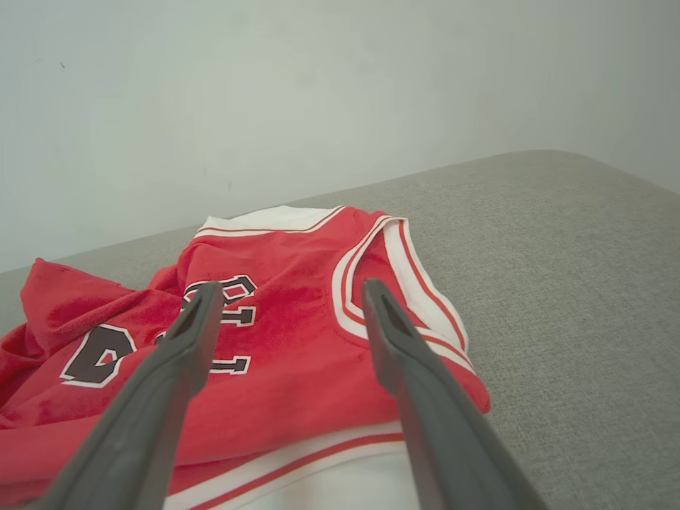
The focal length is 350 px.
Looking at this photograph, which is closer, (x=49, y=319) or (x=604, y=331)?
(x=604, y=331)

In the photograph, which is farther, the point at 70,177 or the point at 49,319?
the point at 70,177

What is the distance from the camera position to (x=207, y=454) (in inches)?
6.06

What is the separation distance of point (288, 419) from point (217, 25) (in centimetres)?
57.5

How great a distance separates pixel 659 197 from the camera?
0.327 metres

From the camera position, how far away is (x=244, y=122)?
1.919 feet

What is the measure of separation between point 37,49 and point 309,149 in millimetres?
453

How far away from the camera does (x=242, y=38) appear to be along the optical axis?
53.2 centimetres

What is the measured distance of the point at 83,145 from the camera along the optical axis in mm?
572

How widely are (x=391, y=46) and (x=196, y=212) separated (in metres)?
0.429

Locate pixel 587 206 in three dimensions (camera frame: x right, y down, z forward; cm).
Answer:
(21.7, -4.2, 32.6)

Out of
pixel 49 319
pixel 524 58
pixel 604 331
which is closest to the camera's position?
pixel 604 331

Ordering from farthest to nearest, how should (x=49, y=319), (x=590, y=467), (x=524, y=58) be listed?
(x=524, y=58) > (x=49, y=319) > (x=590, y=467)

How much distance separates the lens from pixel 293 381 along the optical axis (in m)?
0.187

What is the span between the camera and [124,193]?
616 mm

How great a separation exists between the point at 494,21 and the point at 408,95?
0.154 m

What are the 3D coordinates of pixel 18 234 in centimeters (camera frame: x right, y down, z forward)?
(-64.4, -4.4, 62.9)

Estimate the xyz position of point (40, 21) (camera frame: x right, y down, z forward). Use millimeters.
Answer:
(-452, -356, 488)

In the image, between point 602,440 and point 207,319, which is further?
point 602,440

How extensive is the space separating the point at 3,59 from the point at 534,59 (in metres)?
0.839

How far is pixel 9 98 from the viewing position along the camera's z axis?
526mm

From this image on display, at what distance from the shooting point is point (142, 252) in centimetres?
41.3

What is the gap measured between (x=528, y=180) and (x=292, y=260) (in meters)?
0.283
